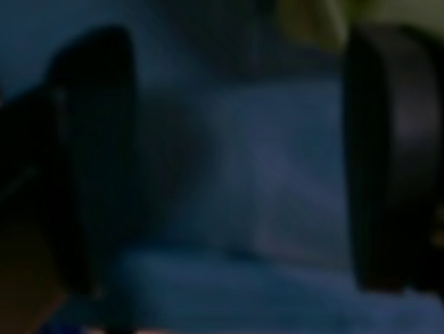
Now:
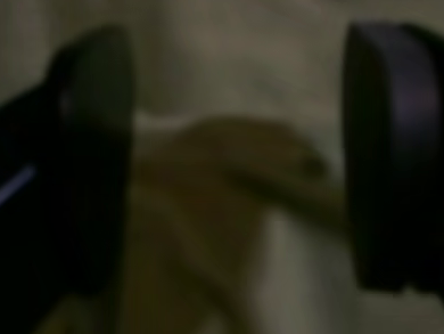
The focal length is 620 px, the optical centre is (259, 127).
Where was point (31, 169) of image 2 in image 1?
on the gripper
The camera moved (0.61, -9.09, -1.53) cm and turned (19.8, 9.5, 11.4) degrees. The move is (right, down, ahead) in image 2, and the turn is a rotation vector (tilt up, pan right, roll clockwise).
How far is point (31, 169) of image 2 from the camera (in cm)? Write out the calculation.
Match in image 1: it moves with the camera, so can't triangulate
Estimated depth ≈ 7.6 cm
